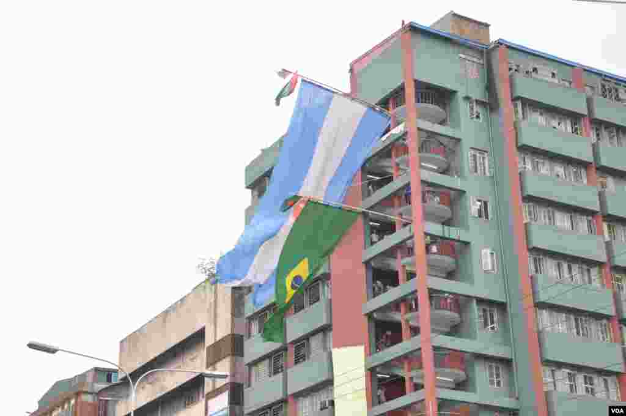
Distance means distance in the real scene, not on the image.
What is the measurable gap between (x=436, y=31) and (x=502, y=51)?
411 centimetres

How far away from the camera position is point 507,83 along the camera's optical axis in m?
60.4

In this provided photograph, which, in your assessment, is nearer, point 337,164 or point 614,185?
point 337,164

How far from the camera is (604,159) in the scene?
205 feet

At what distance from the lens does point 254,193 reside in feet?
244

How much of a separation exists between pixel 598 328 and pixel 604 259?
4.10m

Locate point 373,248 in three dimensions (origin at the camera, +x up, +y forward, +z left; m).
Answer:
(-2.25, 58.50, -3.41)

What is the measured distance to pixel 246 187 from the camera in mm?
74500

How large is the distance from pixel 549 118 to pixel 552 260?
9103 mm

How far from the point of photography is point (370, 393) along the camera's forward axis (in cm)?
5606

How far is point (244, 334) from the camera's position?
2899 inches

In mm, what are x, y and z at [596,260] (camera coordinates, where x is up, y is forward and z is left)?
(-2993, 59031, -16036)

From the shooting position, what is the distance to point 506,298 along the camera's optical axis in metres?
56.5

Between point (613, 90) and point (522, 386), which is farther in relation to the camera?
point (613, 90)

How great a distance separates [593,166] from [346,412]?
68.3 feet

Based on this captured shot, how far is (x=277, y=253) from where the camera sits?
5072cm

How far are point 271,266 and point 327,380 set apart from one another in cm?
1158

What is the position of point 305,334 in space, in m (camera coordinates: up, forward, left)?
(-7.63, 63.03, 0.46)

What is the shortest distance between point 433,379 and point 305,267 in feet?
27.9

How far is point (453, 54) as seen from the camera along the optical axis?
60.9m
